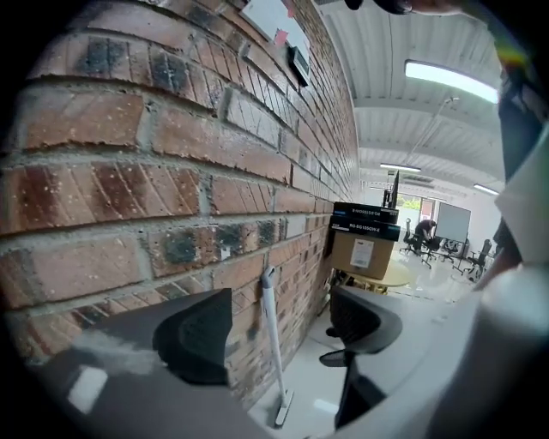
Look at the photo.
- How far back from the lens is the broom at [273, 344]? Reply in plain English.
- I'd estimate 25.9 centimeters.
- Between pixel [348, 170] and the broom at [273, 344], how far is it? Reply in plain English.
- Around 141.2 centimeters, point to point.
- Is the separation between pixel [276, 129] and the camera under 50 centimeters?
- Yep
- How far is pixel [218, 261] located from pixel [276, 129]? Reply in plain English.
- Somewhere around 23.7 centimeters.
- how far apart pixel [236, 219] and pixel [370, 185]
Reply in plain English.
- approx 608.0 centimeters
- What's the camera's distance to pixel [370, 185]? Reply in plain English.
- I'd say 460.3 centimeters.
